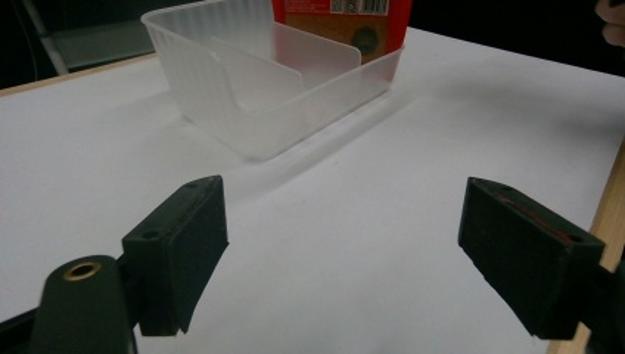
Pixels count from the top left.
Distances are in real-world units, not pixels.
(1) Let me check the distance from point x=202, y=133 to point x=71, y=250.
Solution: Approx. 14.0 cm.
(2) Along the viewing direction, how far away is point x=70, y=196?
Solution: Approx. 23.1 cm.
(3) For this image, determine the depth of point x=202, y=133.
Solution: Approx. 29.7 cm.
